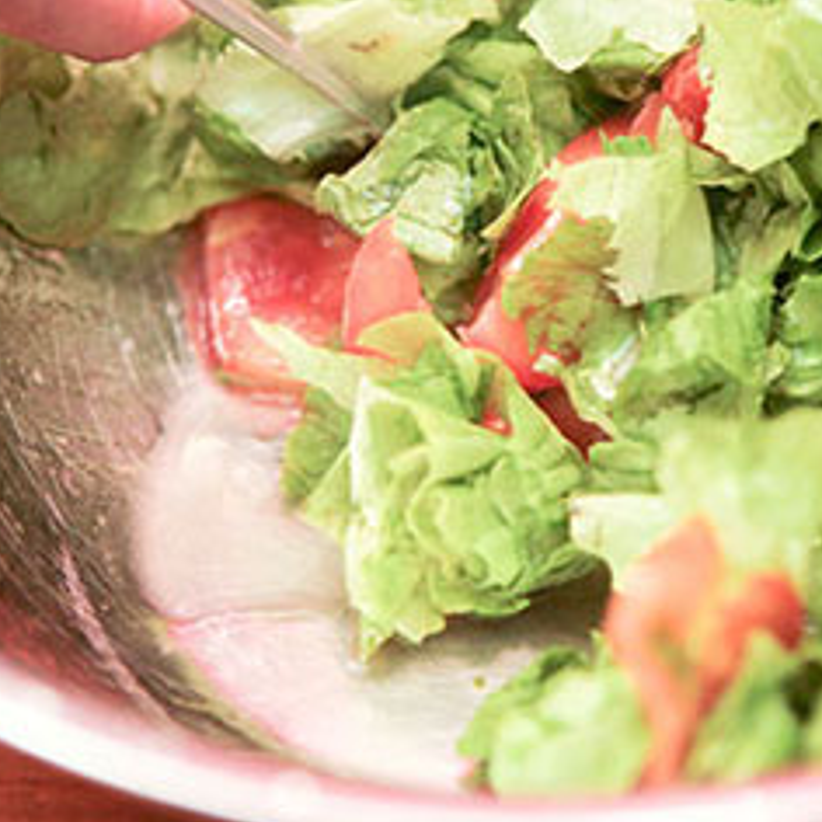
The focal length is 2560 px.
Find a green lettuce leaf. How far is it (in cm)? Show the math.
Pixel: (433, 482)
Edge pixels: (367, 332), (503, 611)
Apparent size = sqrt((503 - 367)^2 + (611 - 332)^2) = 310 px
True size ≈ 5.1 cm
Depth = focal length * true size / apparent size = 2560 * 5.1 / 310 = 42.1 cm
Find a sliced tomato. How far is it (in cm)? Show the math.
Pixel: (534, 231)
Edge pixels: (489, 350), (649, 95)
Apparent size = sqrt((649 - 489)^2 + (350 - 95)^2) = 301 px
True size ≈ 5.3 cm
Depth = focal length * true size / apparent size = 2560 * 5.3 / 301 = 45.1 cm
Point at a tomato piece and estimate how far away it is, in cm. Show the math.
Pixel: (691, 635)
Edge pixels: (642, 781), (712, 524)
Apparent size = sqrt((712 - 642)^2 + (781 - 524)^2) = 266 px
True size ≈ 3.7 cm
Depth = focal length * true size / apparent size = 2560 * 3.7 / 266 = 35.6 cm
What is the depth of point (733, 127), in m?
0.426
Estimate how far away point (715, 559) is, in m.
0.356
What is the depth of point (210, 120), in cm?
48.8
